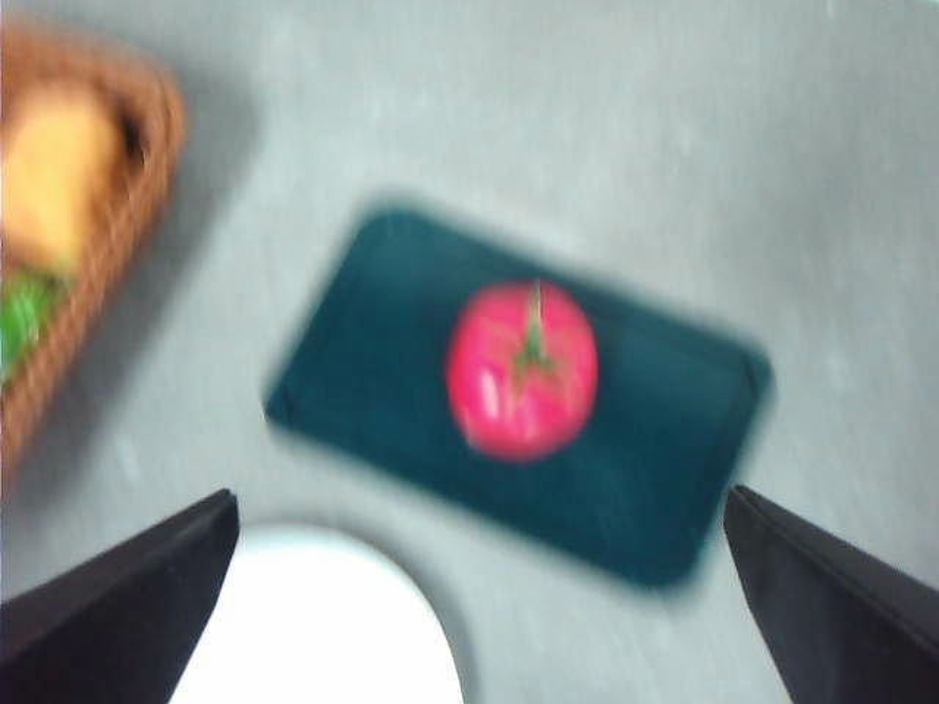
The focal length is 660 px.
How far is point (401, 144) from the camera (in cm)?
41.3
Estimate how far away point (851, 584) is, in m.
0.086
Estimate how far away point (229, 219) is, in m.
0.404
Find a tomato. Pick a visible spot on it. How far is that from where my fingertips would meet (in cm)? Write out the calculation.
Where the fingertips would meet: pixel (486, 508), depth ≈ 12.3 cm
Tomato: pixel (523, 365), depth ≈ 32.3 cm
Forward = object depth − fingertip depth = 32.3 − 12.3 = 20.0 cm
Right of the fingertips ≈ 1.9 cm
Down from the fingertips ≈ -2.2 cm
Straight-line distance = √(forward² + right² + down²) = √(20.0² + 1.9² + (-2.2)²) = 20.2 cm
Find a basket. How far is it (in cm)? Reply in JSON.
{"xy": [138, 87], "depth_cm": 35.8}
